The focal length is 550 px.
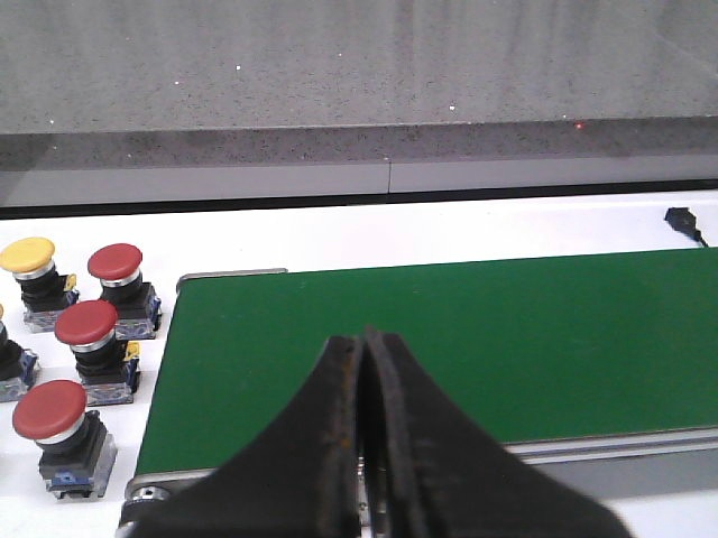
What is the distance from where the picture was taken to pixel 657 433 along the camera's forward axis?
0.997ft

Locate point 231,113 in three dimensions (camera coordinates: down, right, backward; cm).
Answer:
(-13.0, -12.8, -55.1)

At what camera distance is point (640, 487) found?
1.135 ft

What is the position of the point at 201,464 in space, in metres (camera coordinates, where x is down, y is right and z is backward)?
(0.115, -0.083, -0.289)

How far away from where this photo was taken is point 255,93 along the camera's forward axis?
1.926ft

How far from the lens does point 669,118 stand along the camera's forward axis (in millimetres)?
545

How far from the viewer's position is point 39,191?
56.6 centimetres

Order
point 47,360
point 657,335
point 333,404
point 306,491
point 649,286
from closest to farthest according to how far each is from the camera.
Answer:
point 306,491
point 333,404
point 657,335
point 649,286
point 47,360

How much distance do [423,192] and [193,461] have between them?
1.273 feet

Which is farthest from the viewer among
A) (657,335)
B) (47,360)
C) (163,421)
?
(47,360)

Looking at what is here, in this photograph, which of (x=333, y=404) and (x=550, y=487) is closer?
(x=550, y=487)

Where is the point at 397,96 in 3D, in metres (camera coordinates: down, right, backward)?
(-0.156, 0.040, -0.583)

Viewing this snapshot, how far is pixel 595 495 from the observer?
343 mm

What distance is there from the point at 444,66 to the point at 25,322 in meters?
0.501

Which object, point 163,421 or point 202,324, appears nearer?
point 163,421

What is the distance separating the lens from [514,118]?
54.3 cm

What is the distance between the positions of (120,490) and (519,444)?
0.816 feet

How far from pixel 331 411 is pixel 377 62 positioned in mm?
628

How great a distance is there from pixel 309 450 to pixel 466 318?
308mm

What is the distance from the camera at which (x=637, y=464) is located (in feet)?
1.178

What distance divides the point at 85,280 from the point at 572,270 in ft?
1.360

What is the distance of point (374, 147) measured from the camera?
1.804ft

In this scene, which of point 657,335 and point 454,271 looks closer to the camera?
point 657,335
